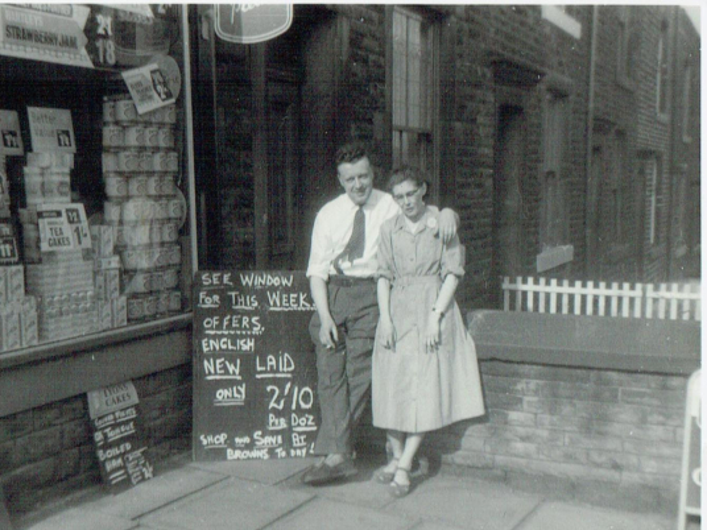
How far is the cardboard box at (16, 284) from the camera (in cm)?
437.5
